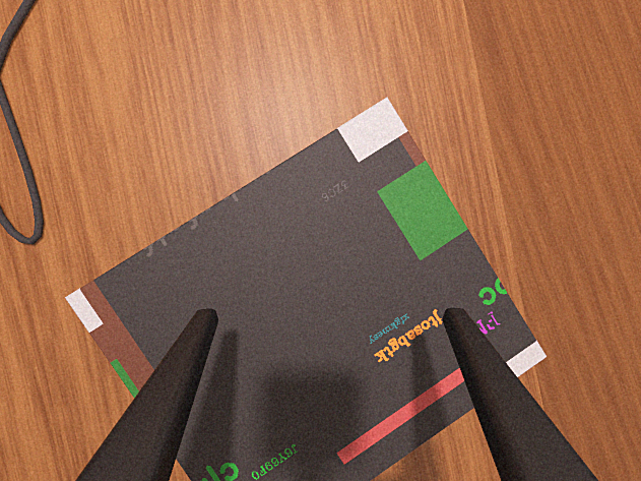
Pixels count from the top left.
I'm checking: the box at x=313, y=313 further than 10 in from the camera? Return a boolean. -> false
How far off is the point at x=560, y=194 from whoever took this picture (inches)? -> approximately 8.4 in
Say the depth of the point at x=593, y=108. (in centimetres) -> approximately 21.6 cm
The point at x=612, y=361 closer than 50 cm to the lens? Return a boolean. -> true
